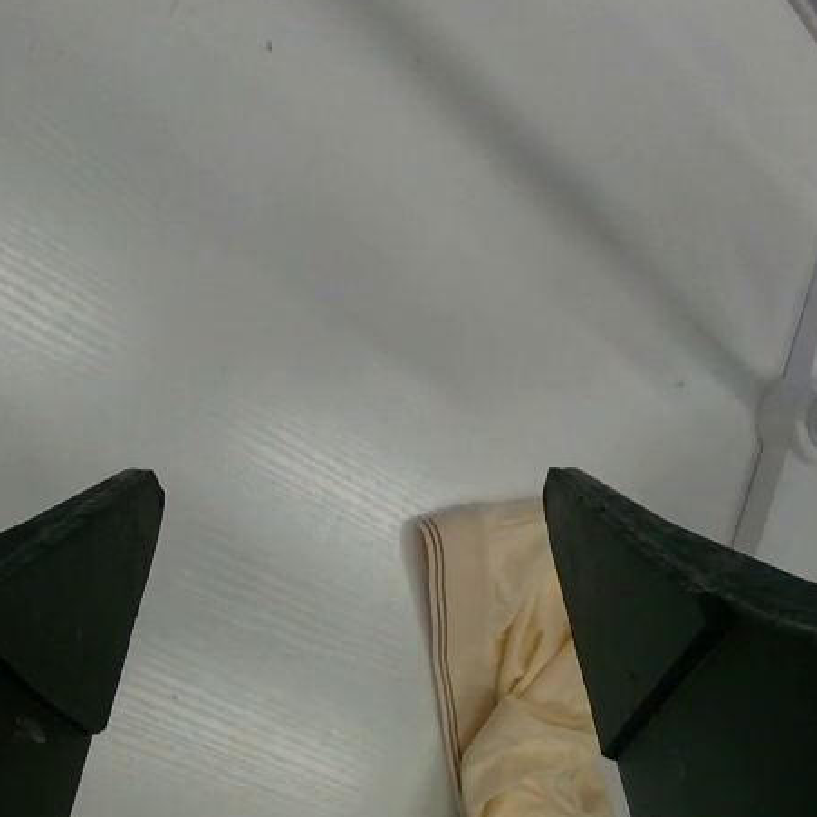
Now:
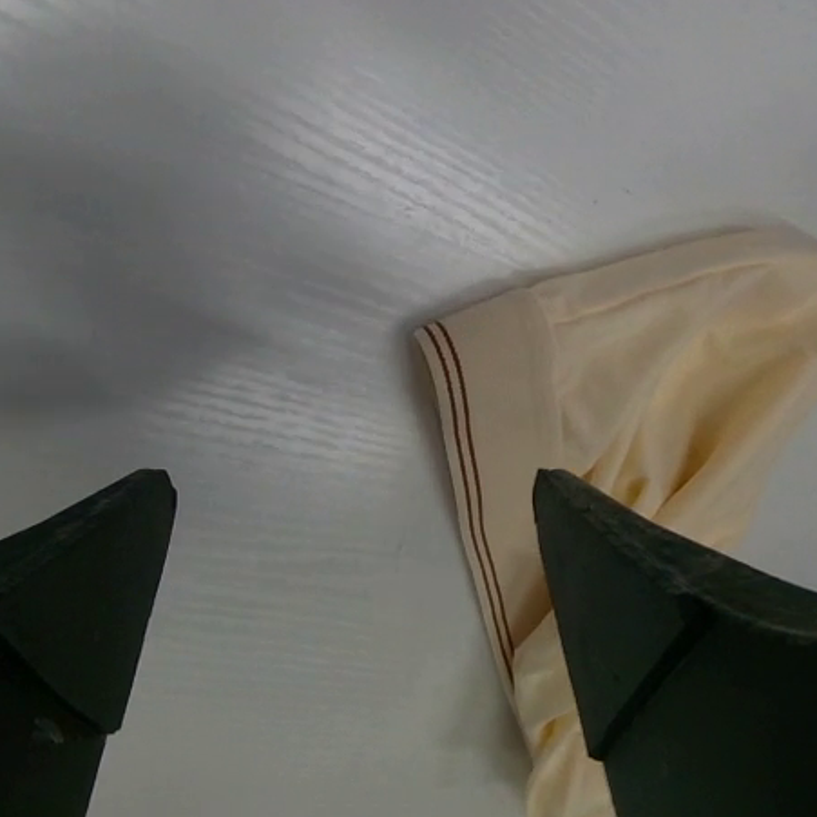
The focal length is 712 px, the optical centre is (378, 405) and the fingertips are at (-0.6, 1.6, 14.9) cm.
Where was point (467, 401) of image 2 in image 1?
[444, 565]
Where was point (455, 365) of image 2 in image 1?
[439, 541]
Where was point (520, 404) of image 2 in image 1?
[473, 572]
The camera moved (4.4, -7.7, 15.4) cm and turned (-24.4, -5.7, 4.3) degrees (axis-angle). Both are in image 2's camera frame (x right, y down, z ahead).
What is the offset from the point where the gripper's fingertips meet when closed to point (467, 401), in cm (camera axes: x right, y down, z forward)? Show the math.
In image 1: (444, 565)
Lens distortion: small
With the camera's turn undone = (444, 565) rotated by (24.4, 5.7, -4.3) degrees = (518, 249)
Shift in y = 249 - 401 = -152 px
Pixels from centre = 249 - 405 = -156 px
Depth = (focal length * move down - pixels from centre * move ahead) / shift = (712 * (-7.7) - (-156) * 15.4) / (-152) = (-5482.4 - (-2402.4)) / (-152) = -3080 / (-152) = 20.3 cm
Right of the camera = (x - centre x) * depth / focal length = (467 - 378) * 20.3 / 712 = 2.5 cm
Down from the camera = (y - centre y) * depth / focal length = (401 - 405) * 20.3 / 712 = -0.1 cm
Offset = (right, down, depth) - fingertips = (2.5, -0.1, 20.3) - (-0.6, 1.6, 14.9) = (3.1, -1.7, 5.4) cm
Would the fingertips close on that exact spot? no
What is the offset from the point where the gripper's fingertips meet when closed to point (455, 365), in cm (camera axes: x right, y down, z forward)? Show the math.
In image 1: (439, 541)
Lens distortion: small
With the camera's turn undone = (439, 541) rotated by (24.4, 5.7, -4.3) degrees = (512, 225)
Shift in y = 225 - 365 = -140 px
Pixels from centre = 225 - 405 = -180 px
Depth = (focal length * move down - pixels from centre * move ahead) / shift = (712 * (-7.7) - (-180) * 15.4) / (-140) = (-5482.4 - (-2772)) / (-140) = -2710.4 / (-140) = 19.4 cm
Right of the camera = (x - centre x) * depth / focal length = (455 - 378) * 19.4 / 712 = 2.1 cm
Down from the camera = (y - centre y) * depth / focal length = (365 - 405) * 19.4 / 712 = -1.1 cm
Offset = (right, down, depth) - fingertips = (2.1, -1.1, 19.4) - (-0.6, 1.6, 14.9) = (2.7, -2.7, 4.5) cm
Would the fingertips close on that exact spot? no
